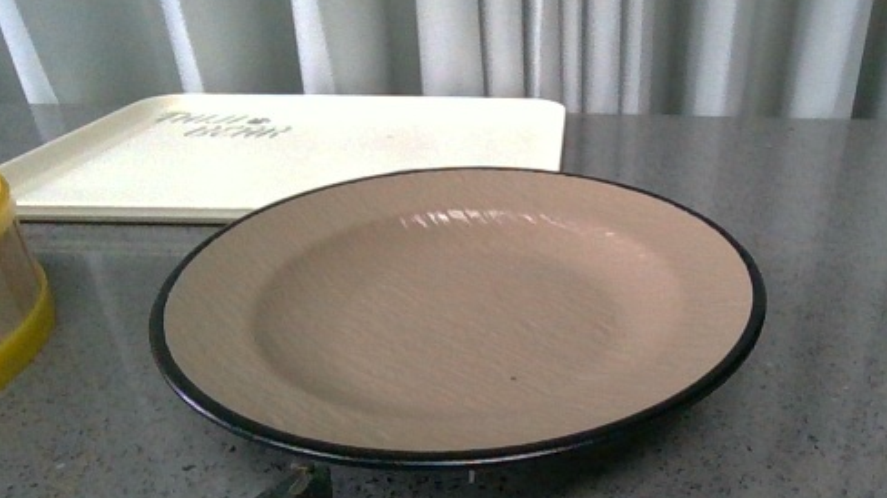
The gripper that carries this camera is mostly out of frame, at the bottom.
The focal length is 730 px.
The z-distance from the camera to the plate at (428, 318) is 31cm.
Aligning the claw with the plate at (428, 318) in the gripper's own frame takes 6cm left and 8cm down.
